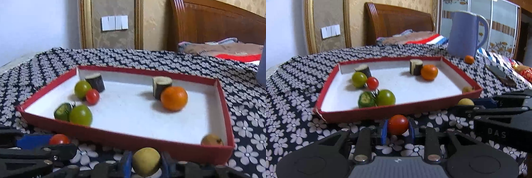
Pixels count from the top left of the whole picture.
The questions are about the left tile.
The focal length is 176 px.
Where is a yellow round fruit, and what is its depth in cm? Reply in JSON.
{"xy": [146, 162], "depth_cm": 13.0}
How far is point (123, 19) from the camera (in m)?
1.005
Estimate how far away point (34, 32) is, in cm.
83.7
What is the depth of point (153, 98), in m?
0.324
